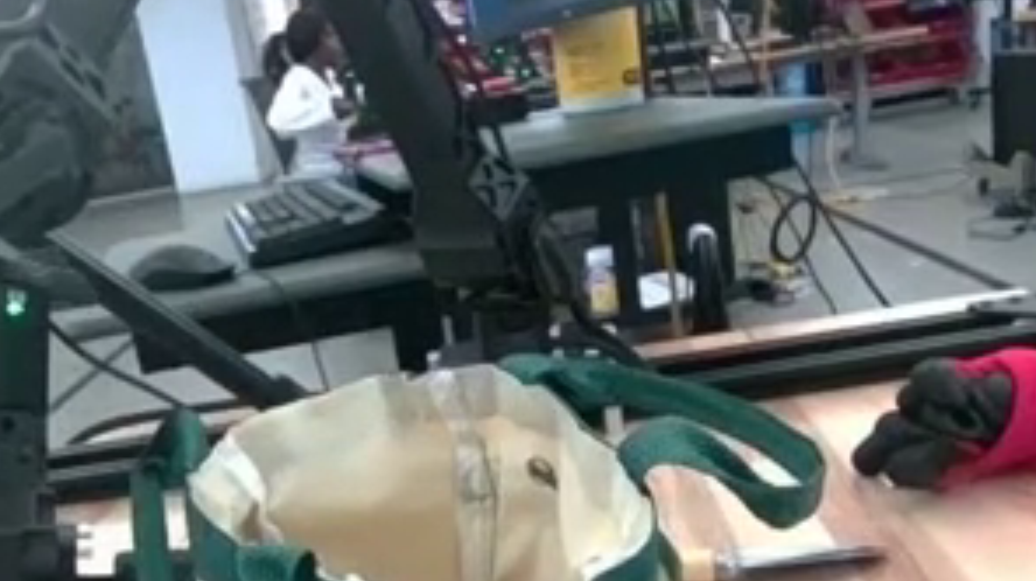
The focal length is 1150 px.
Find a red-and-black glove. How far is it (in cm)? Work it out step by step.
Position in the image: (1020, 407)
Endpoints: (990, 360), (1003, 471)
Span in pixels = √((1003 - 990)² + (471 - 360)²) = 112 px
Physical span ≈ 5.7 cm
Depth = focal length · physical span / span in pixels = 1150 · 5.7 / 112 = 58.5 cm
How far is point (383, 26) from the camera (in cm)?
61.1
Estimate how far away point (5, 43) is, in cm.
40.9
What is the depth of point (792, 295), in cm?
350.6
